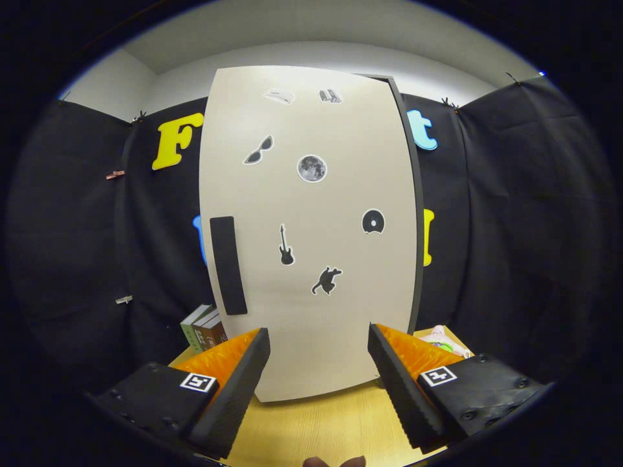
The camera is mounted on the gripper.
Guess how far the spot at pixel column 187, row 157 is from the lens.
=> The spot at pixel column 187, row 157 appears at a camera distance of 0.85 m.
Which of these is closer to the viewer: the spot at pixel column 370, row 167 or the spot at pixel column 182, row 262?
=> Comparing the spot at pixel column 370, row 167 and the spot at pixel column 182, row 262, the smaller distance from the camera belongs to the spot at pixel column 370, row 167.
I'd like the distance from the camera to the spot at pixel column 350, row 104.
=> The spot at pixel column 350, row 104 lies at roughly 0.33 m from the camera.
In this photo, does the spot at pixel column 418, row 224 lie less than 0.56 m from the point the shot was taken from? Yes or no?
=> Yes
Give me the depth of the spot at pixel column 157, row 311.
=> The camera sees the spot at pixel column 157, row 311 at a depth of 0.80 m.
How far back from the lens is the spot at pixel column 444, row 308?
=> Measured from the camera, the spot at pixel column 444, row 308 is 1.04 m away.
